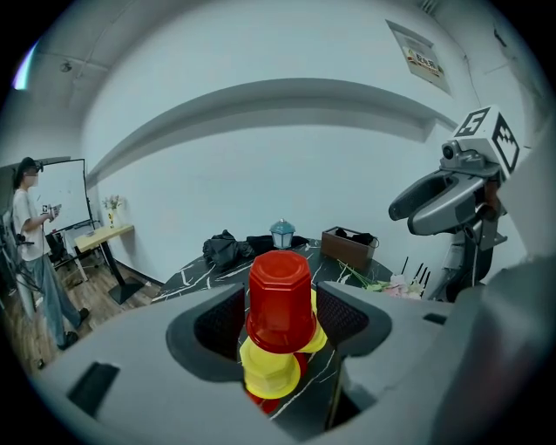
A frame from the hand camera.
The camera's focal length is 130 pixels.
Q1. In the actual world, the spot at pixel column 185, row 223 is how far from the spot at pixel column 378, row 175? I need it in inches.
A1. 49.8 inches

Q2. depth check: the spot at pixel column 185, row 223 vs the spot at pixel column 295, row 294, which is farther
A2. the spot at pixel column 185, row 223

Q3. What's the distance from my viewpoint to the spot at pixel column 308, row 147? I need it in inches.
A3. 23.7 inches

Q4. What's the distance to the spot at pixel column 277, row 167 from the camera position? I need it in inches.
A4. 25.6 inches

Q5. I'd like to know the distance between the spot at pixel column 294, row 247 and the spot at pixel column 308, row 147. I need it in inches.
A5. 20.0 inches

